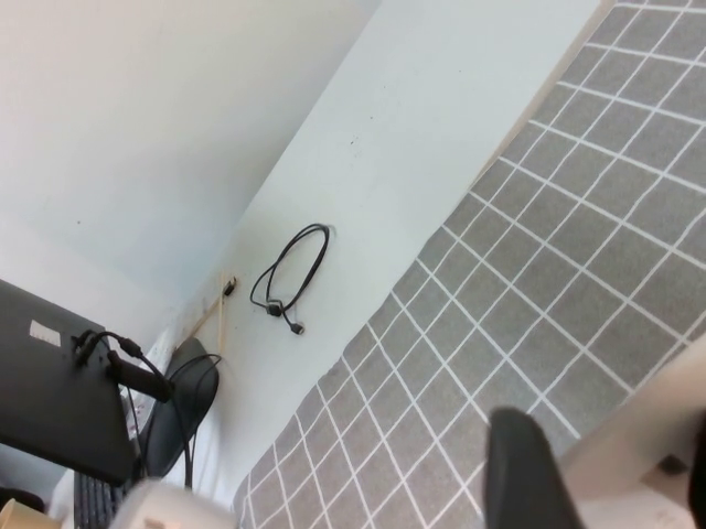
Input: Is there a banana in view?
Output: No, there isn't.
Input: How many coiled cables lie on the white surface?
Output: There is one coiled cable on the white surface.
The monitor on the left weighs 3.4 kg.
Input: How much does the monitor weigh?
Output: The monitor weighs 3.4 kg.
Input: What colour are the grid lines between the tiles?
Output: The grid lines are white.
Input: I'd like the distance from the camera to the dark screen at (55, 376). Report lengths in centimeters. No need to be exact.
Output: 69 centimeters
